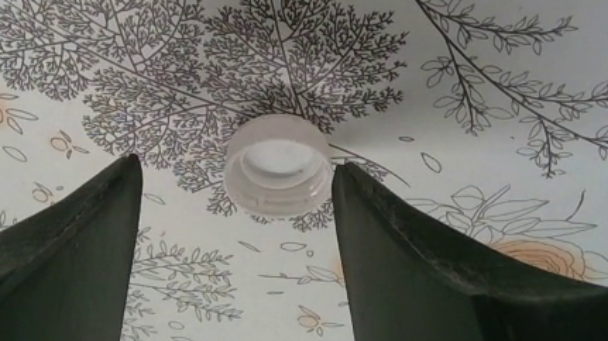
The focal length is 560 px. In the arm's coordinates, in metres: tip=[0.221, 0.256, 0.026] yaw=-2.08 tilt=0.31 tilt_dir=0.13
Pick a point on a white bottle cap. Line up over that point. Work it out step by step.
White bottle cap: at (277, 164)
Spot straight below the gripper: (241, 152)
Offset right in the image ≈ 0.010 m
Offset up in the image ≈ -0.003 m
Image right, in the arm's axes = (cos(yaw), sin(yaw)) = (cos(-2.08), sin(-2.08)) = (-0.487, -0.873)
Image up, in the arm's axes = (-sin(yaw), cos(yaw)) = (0.873, -0.487)
Move = offset right × image right + offset up × image up = 0.010 × (-0.487, -0.873) + (-0.003) × (0.873, -0.487) = (-0.007, -0.007) m
Goal = tip + move = (0.221, 0.256) + (-0.007, -0.007) = (0.214, 0.249) m
Length of the move = √((-0.007)² + (-0.007)²) = 0.010 m
Already lined up (within 0.02 m)? 0.010 < 0.02, so yes
